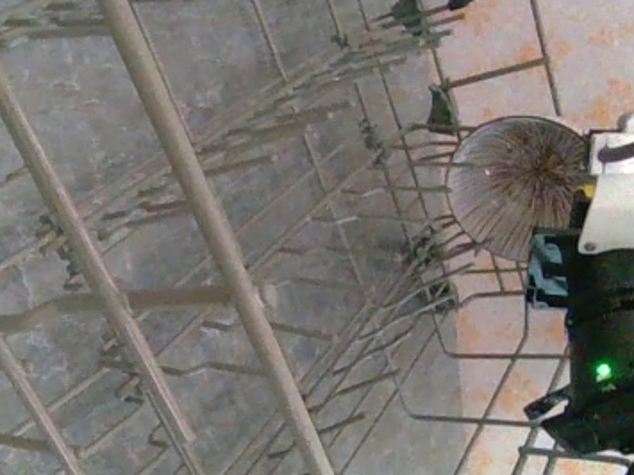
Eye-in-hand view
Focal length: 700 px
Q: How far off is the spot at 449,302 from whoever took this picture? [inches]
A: roughly 29.3 in
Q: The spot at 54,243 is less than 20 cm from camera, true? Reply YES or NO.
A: NO
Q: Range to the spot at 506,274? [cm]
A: roughly 78.6 cm
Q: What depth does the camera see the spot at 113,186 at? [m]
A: roughly 0.407 m
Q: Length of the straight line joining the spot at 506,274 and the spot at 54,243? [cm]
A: roughly 54.3 cm
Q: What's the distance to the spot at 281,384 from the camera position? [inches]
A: roughly 5.3 in
